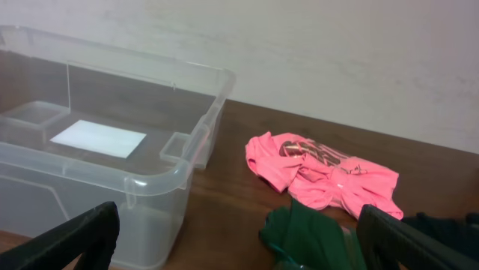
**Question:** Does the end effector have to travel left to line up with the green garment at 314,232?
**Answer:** no

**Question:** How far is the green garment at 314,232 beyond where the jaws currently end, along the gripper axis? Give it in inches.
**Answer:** approx. 4.2 in

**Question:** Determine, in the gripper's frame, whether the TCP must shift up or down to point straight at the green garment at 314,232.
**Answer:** down

